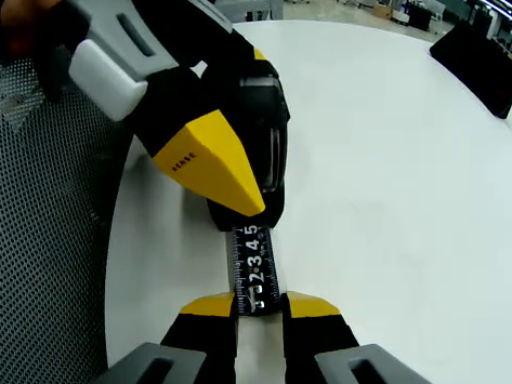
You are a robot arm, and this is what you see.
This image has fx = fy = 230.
Does the black tape measure near (250, 254) fit in 58 mm of space side to side? Answer in JSON.
Answer:
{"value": true}
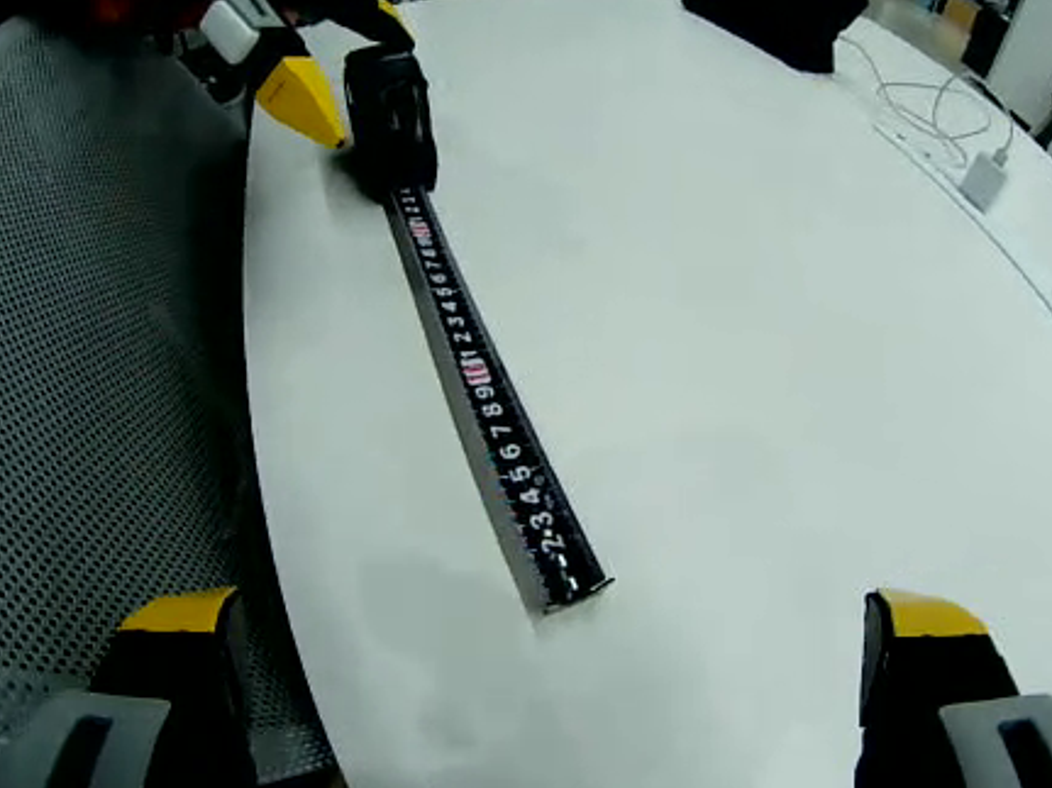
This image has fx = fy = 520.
Does the tape measure near (538, 528) fit in 50 mm of space side to side? Answer in JSON.
Answer:
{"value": true}
